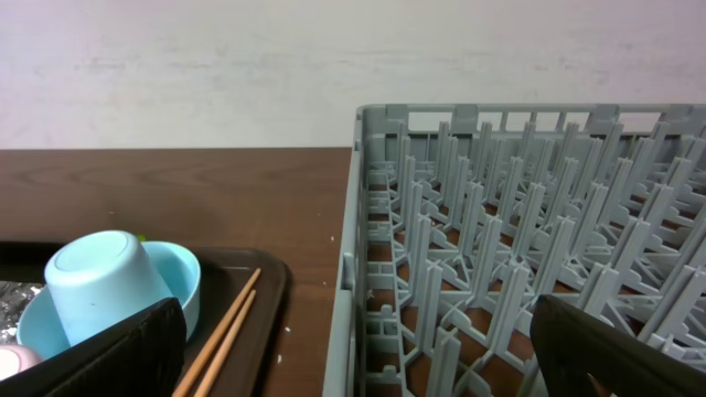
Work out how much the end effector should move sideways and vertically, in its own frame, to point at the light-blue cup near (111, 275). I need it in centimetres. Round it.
Move the gripper 16 centimetres left and 7 centimetres down.
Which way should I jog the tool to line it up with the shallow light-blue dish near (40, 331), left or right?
left
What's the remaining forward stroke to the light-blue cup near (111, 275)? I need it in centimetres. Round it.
Looks like 12 centimetres.
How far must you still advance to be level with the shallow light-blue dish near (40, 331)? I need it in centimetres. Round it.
About 11 centimetres along the axis.
